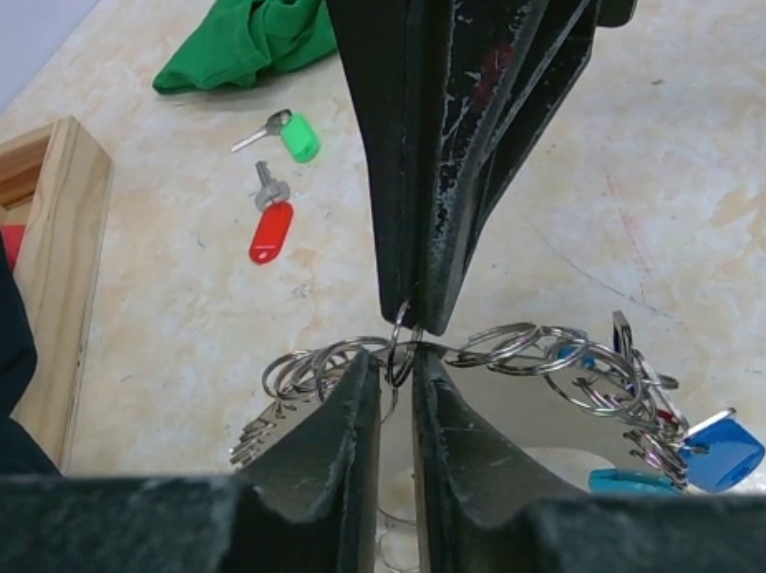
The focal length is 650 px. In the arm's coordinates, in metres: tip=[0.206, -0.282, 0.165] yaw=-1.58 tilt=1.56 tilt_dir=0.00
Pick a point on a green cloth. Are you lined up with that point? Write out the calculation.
Green cloth: at (269, 20)
Where the gripper would land if lowered straight down: (397, 369)
Gap right in the picture ≈ -0.131 m
Gap up in the picture ≈ 0.370 m
Picture right, in the arm's axes = (cos(yaw), sin(yaw)) = (cos(-1.58), sin(-1.58)) = (-0.009, -1.000)
Picture up, in the arm's axes = (-sin(yaw), cos(yaw)) = (1.000, -0.009)
Move = gap right × picture right + gap up × picture up = -0.131 × (-0.009, -1.000) + 0.370 × (1.000, -0.009) = (0.371, 0.128) m
Target = tip + move = (0.206, -0.282) + (0.371, 0.128) = (0.577, -0.154) m
Distance to move = √(0.371² + 0.128²) = 0.392 m
Lined up (within 0.02 m)? 0.392 ≥ 0.02, so no
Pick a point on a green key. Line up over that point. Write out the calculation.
Green key: at (297, 134)
Where the gripper would land if lowered straight down: (397, 369)
Gap right in the picture ≈ -0.125 m
Gap up in the picture ≈ 0.293 m
Picture right, in the arm's axes = (cos(yaw), sin(yaw)) = (cos(-1.58), sin(-1.58)) = (-0.009, -1.000)
Picture up, in the arm's axes = (-sin(yaw), cos(yaw)) = (1.000, -0.009)
Move = gap right × picture right + gap up × picture up = -0.125 × (-0.009, -1.000) + 0.293 × (1.000, -0.009) = (0.294, 0.122) m
Target = tip + move = (0.206, -0.282) + (0.294, 0.122) = (0.500, -0.160) m
Distance to move = √(0.294² + 0.122²) = 0.318 m
Lined up to begin with (within 0.02 m)? 0.318 ≥ 0.02, so no
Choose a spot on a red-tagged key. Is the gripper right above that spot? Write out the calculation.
Red-tagged key: at (276, 219)
Where the gripper would land if lowered straight down: (397, 369)
Gap right in the picture ≈ -0.136 m
Gap up in the picture ≈ 0.220 m
Picture right, in the arm's axes = (cos(yaw), sin(yaw)) = (cos(-1.58), sin(-1.58)) = (-0.009, -1.000)
Picture up, in the arm's axes = (-sin(yaw), cos(yaw)) = (1.000, -0.009)
Move = gap right × picture right + gap up × picture up = -0.136 × (-0.009, -1.000) + 0.220 × (1.000, -0.009) = (0.221, 0.134) m
Target = tip + move = (0.206, -0.282) + (0.221, 0.134) = (0.427, -0.148) m
Distance to move = √(0.221² + 0.134²) = 0.258 m
Lined up (within 0.02 m)? 0.258 ≥ 0.02, so no
